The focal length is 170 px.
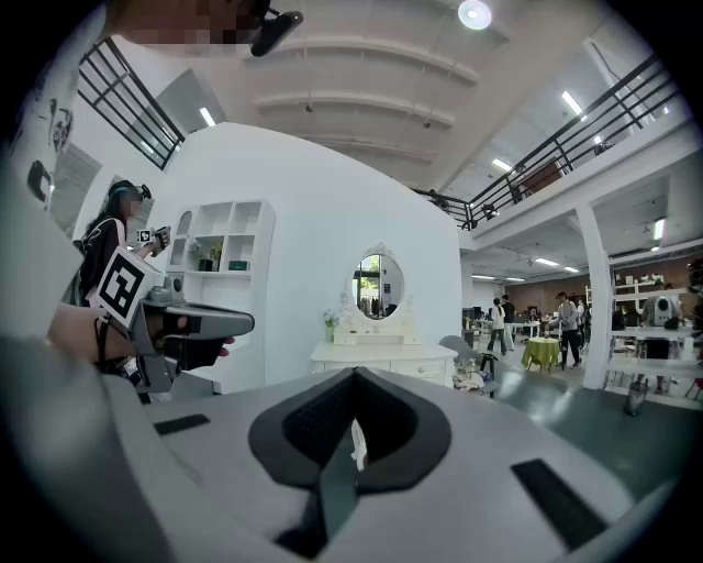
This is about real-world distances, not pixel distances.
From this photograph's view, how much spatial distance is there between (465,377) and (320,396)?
60.42 inches

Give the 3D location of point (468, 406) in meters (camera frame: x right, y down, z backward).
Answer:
(0.050, 0.053, -0.054)

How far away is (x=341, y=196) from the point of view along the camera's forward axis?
147.0 cm

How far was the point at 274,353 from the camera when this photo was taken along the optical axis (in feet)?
4.289

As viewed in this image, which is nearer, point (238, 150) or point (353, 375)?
point (353, 375)

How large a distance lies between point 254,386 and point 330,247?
4.352ft

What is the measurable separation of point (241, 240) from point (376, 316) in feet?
4.260

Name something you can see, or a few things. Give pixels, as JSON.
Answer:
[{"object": "green cloth", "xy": [539, 353]}]

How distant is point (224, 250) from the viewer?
1.122 metres

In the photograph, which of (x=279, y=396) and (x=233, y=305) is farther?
(x=233, y=305)

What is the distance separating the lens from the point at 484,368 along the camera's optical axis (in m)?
1.146

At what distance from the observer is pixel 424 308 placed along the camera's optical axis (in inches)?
55.73

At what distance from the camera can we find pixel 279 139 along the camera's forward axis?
1.517 m

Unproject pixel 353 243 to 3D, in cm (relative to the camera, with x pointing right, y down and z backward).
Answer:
(-0.1, -35.8, -142.3)

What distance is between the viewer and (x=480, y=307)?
4323mm

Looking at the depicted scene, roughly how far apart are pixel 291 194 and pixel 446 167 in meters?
4.697

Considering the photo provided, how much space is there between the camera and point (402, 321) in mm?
1375

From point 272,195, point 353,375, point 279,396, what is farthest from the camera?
point 272,195
